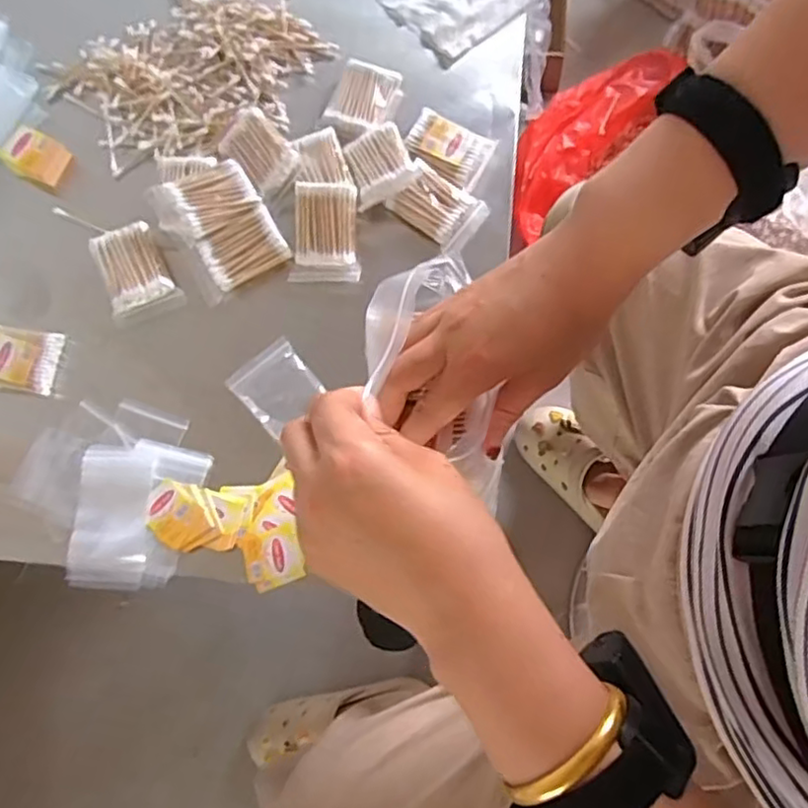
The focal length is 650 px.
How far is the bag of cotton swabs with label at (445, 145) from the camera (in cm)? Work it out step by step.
Opposite edges: (409, 131), (486, 169)
Physical size ≈ 8.3 cm
Apparent size = sqrt((486 - 409)^2 + (169 - 131)^2) = 86 px
Distance = focal length * physical size / apparent size = 650 * 8.3 / 86 = 62.7 cm
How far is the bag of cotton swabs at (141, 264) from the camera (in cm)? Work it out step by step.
Opposite edges: (120, 227), (149, 309)
Physical size ≈ 8.2 cm
Apparent size = sqrt((149 - 120)^2 + (309 - 227)^2) = 87 px
Distance = focal length * physical size / apparent size = 650 * 8.2 / 87 = 61.3 cm
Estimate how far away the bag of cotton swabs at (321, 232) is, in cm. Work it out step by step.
Opposite edges: (325, 182), (325, 282)
Physical size ≈ 9.3 cm
Apparent size = 282 - 182 = 100 px
Distance = focal length * physical size / apparent size = 650 * 9.3 / 100 = 60.5 cm
